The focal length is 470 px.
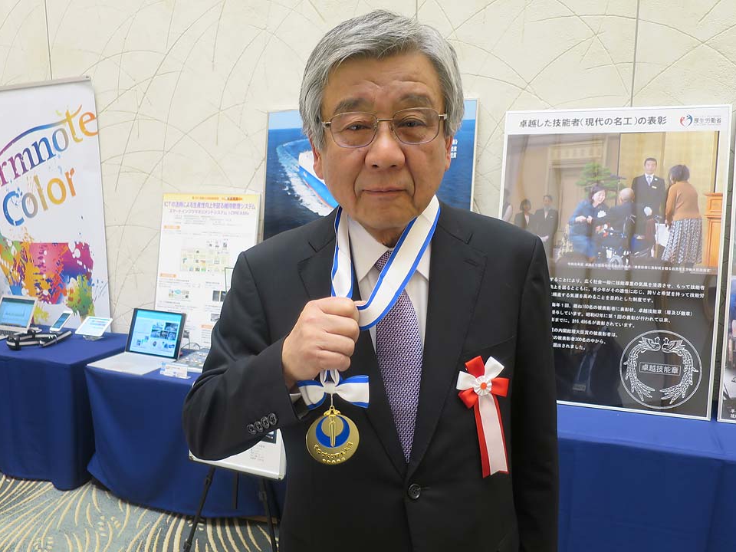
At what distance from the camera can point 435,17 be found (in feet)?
8.06

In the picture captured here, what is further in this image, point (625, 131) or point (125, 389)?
point (125, 389)

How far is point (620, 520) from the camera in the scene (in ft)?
5.75

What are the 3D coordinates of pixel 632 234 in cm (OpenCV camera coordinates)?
(115, -18, 206)

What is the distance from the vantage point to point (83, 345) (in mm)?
3089

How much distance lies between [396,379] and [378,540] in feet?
1.01

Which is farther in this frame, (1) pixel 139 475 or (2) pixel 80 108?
(2) pixel 80 108

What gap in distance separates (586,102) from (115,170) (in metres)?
3.01

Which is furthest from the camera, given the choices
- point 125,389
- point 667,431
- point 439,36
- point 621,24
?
point 125,389

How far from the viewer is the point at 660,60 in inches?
84.9

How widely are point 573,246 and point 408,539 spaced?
165 centimetres

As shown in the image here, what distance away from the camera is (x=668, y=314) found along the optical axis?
2.00 metres

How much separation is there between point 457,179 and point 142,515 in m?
2.55

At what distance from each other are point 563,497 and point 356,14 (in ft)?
8.38

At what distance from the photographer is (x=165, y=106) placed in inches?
121

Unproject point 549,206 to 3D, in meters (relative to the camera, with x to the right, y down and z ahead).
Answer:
(0.85, -0.32, 2.19)

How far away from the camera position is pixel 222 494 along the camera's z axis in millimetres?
2503

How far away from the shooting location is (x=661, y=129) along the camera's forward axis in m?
2.05

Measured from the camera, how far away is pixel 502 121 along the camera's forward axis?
7.91 feet

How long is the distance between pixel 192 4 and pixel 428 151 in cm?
285

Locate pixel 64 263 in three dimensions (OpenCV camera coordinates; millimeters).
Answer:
(-2287, -95, 3475)

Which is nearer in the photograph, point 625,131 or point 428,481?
point 428,481

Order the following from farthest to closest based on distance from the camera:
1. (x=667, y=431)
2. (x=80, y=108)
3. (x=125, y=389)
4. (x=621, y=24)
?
(x=80, y=108) → (x=125, y=389) → (x=621, y=24) → (x=667, y=431)
